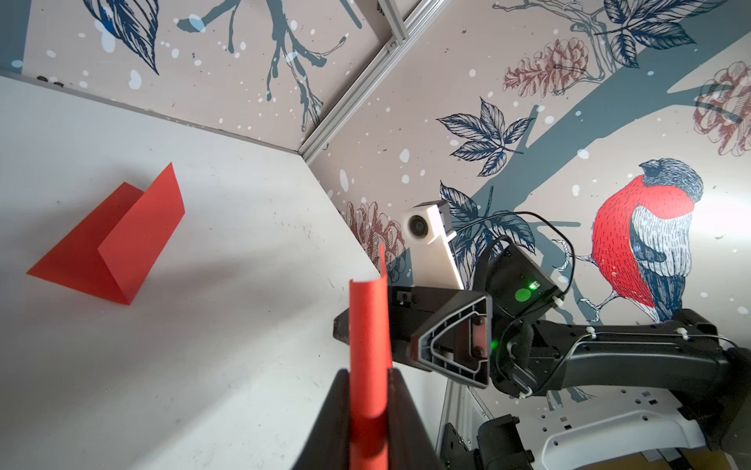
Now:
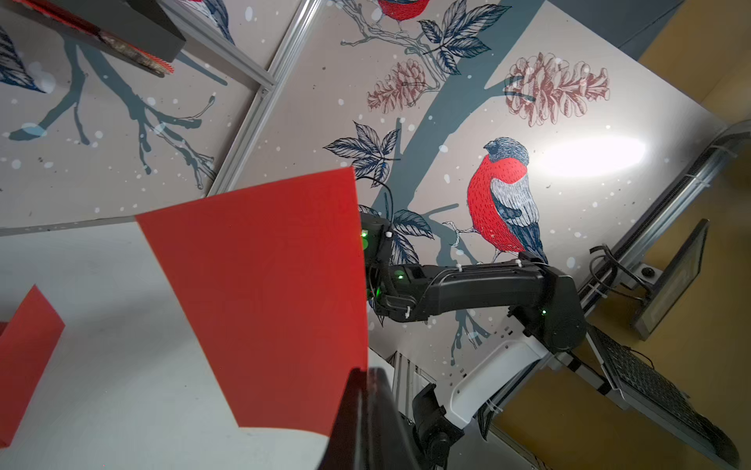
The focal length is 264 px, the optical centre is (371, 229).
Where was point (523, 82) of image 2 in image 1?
[730, 94]
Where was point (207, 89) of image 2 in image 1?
[343, 27]
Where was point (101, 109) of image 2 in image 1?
[253, 19]
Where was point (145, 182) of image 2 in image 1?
[263, 107]
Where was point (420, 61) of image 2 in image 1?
[588, 43]
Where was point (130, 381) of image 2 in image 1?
[227, 288]
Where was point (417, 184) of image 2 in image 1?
[535, 187]
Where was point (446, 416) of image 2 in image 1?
[532, 464]
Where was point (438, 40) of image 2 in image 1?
[621, 20]
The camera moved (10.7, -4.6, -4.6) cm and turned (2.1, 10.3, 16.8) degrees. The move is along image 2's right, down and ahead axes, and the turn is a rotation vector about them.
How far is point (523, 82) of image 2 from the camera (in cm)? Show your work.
In image 1: (730, 94)
Lens distortion: small, but non-square pixels can throw off triangulation
Estimated depth ~ 66.9 cm
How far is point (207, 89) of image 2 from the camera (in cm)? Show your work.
In image 1: (343, 27)
Lens distortion: small, but non-square pixels can throw off triangulation
Estimated depth ~ 65.2 cm
